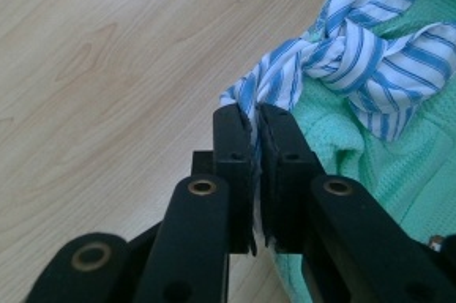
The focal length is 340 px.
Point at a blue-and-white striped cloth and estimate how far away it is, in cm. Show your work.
Pixel: (385, 71)
Edges: (321, 13), (419, 101)
Size in pixels = sqrt((419 - 321)^2 + (101 - 13)^2) = 132 px
True size ≈ 4.3 cm
Depth = focal length * true size / size in pixels = 340 * 4.3 / 132 = 11.1 cm
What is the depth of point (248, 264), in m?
0.188
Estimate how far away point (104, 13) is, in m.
0.264
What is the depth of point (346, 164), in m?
0.135
